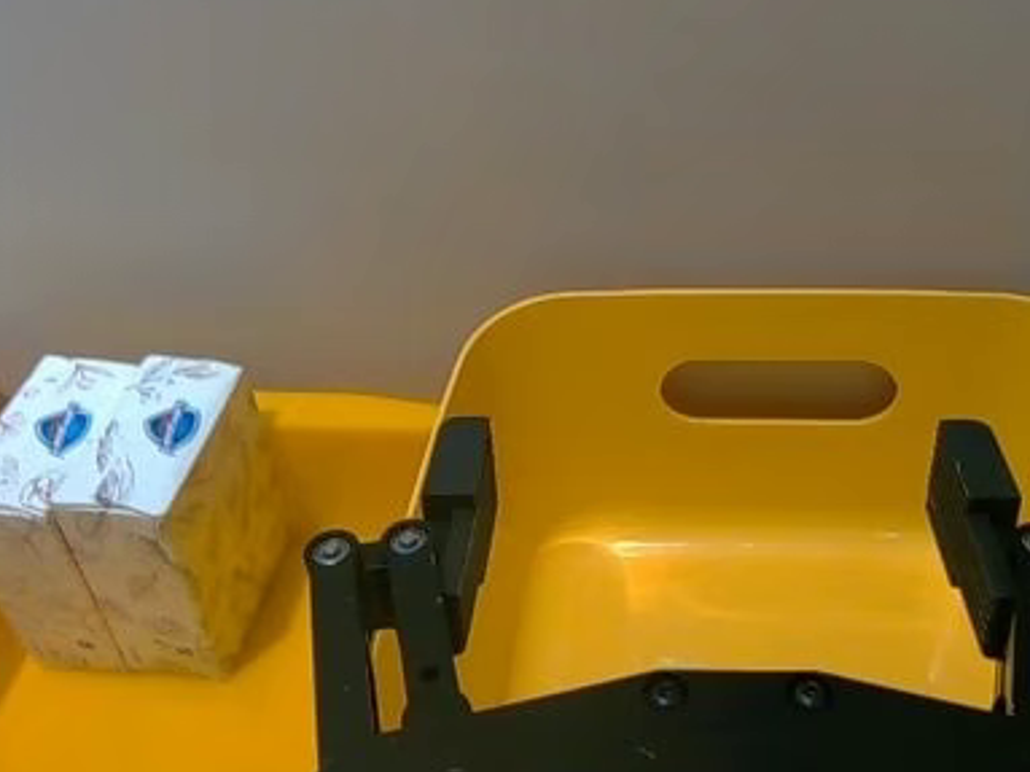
Would the beige speckled carton at (176, 531) make it through a 3.7 cm-wide passage? Reply YES or NO.

NO

